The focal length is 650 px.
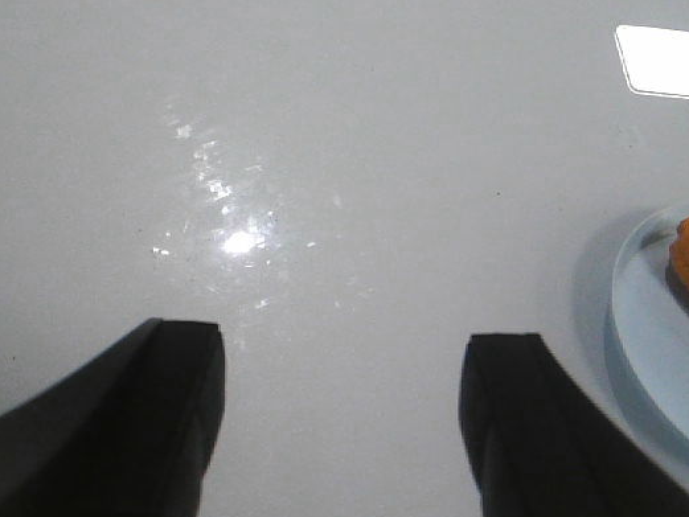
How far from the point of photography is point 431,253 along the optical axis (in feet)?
1.353

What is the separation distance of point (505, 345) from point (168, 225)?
0.322 m

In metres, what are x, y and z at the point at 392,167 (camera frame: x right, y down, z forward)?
(0.033, -0.063, 0.442)

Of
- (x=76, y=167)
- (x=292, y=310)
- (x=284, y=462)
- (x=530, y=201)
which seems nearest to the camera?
(x=284, y=462)

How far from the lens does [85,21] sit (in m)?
0.474

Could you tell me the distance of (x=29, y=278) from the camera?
0.373m

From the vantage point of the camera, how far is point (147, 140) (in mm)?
428

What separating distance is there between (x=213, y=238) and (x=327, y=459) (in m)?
0.147

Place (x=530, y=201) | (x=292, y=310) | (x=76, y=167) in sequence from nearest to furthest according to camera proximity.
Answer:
(x=292, y=310), (x=76, y=167), (x=530, y=201)

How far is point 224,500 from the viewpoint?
12.98 inches

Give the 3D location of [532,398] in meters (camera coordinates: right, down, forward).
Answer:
(0.027, 0.020, 0.096)

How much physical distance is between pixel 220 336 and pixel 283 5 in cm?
45.0

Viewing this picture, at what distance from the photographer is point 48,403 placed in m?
0.087

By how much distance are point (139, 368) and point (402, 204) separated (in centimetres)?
33.9

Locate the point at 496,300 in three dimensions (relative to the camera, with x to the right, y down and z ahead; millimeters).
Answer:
(94, 26, 401)

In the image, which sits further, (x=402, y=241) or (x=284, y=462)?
(x=402, y=241)

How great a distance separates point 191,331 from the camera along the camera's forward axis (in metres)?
0.111

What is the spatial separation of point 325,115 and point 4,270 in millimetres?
225

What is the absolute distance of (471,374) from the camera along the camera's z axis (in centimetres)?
10.8

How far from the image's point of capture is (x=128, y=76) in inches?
17.85

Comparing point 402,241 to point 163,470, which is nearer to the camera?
point 163,470

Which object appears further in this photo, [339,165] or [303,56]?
[303,56]

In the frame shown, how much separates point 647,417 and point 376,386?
156 mm
